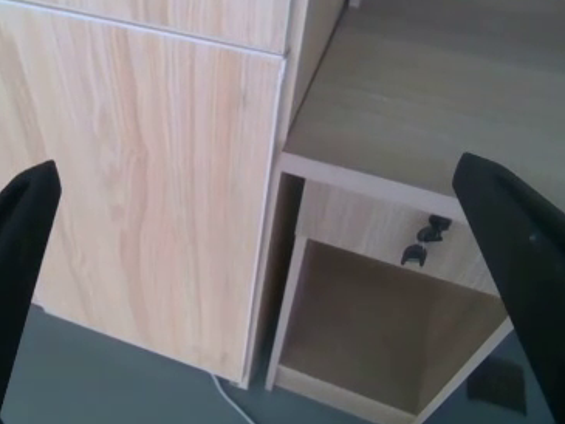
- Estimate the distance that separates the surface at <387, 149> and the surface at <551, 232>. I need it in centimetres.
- 41 cm
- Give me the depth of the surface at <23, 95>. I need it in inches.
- 20 in
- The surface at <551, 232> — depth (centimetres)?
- 11 cm
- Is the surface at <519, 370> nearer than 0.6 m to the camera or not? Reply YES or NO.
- NO
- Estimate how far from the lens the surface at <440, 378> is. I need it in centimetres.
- 81 cm
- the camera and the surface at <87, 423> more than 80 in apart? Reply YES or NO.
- NO
